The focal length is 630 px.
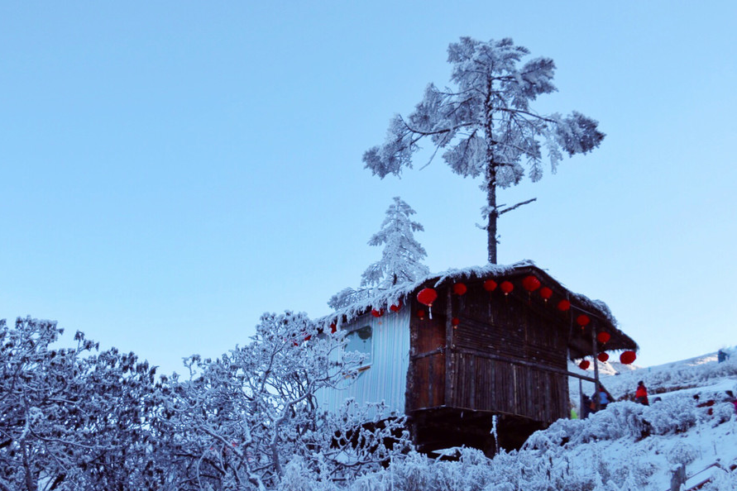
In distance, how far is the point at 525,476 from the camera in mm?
7442

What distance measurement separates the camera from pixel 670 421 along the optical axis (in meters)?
9.92

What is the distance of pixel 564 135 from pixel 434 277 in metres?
8.24

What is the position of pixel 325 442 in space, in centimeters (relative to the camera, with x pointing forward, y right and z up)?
(800, -55, -252)

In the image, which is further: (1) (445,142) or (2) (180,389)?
(1) (445,142)

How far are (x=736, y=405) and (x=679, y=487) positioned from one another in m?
5.41

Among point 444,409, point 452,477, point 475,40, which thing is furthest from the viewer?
point 475,40

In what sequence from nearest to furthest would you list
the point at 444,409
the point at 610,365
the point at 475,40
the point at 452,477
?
the point at 452,477 → the point at 444,409 → the point at 475,40 → the point at 610,365

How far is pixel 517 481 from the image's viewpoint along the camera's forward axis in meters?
7.16

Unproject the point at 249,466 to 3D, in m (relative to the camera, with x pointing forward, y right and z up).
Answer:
(7.36, -1.40, -2.61)

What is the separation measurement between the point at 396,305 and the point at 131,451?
22.6ft

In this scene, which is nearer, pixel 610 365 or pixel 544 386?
pixel 544 386

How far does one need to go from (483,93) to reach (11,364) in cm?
1573

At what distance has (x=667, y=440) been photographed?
9.47 m

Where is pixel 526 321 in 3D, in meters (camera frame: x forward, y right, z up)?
(15.87, 3.95, -1.90)

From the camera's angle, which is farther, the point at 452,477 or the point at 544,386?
the point at 544,386

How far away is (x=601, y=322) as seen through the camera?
1606 cm

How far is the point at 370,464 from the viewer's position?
26.2ft

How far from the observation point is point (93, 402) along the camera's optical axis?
7.63 metres

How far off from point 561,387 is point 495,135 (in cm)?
811

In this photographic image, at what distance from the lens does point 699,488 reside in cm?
646

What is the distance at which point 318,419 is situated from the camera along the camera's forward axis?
848 centimetres

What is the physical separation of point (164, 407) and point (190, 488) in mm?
1209
